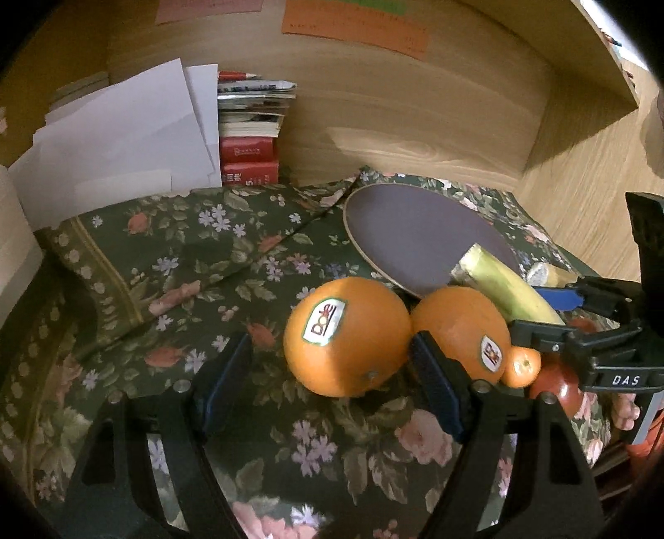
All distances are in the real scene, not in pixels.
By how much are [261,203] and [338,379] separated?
6.87 inches

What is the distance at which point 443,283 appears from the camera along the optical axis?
0.666 feet

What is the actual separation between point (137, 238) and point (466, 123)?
1.582 feet

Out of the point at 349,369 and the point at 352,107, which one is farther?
the point at 352,107

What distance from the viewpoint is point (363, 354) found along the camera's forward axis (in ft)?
0.31

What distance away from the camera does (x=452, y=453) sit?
97mm

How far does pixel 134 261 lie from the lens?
166 mm

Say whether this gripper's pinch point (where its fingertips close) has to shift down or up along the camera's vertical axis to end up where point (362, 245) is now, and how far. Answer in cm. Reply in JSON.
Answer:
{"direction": "up", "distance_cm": 5.3}

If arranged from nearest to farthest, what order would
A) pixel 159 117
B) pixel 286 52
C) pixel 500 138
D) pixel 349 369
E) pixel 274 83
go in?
1. pixel 349 369
2. pixel 159 117
3. pixel 274 83
4. pixel 286 52
5. pixel 500 138

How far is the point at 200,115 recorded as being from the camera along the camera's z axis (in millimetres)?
180

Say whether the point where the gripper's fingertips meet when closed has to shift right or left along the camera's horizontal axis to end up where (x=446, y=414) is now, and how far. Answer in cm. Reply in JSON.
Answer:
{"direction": "right", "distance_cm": 3.6}

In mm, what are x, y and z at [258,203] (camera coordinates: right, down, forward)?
(-66, -59, 218)

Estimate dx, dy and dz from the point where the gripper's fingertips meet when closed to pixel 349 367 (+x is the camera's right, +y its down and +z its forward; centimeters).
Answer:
(0.7, 0.4, -3.6)

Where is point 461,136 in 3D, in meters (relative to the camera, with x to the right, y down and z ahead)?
(0.223, -0.229, 0.359)

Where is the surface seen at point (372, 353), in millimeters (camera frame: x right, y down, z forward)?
(16, 33, 95)

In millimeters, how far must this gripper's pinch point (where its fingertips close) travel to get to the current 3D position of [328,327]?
37

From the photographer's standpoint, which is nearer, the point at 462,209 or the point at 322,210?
the point at 322,210

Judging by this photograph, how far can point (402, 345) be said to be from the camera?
4.01 inches

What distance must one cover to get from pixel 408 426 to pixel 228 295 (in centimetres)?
14.0

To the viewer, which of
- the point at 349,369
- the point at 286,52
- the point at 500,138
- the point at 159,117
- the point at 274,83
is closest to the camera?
the point at 349,369

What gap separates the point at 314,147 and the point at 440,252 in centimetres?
23.2

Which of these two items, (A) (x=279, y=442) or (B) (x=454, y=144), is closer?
(A) (x=279, y=442)

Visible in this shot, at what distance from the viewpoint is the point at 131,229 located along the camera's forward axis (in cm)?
16.1

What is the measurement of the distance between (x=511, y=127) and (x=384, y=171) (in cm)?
28.9

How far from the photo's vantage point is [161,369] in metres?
0.11

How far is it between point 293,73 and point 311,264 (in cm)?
25.8

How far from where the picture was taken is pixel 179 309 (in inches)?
5.81
